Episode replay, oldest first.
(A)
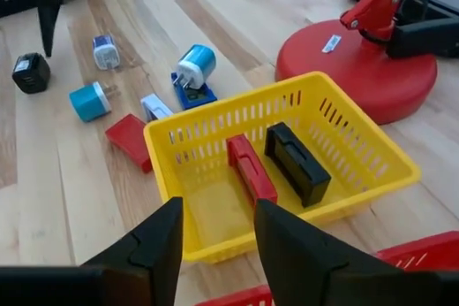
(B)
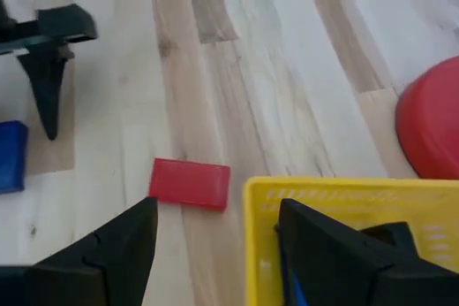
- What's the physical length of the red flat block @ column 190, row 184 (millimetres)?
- 62 millimeters
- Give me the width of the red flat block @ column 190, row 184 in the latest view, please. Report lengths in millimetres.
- 35 millimeters
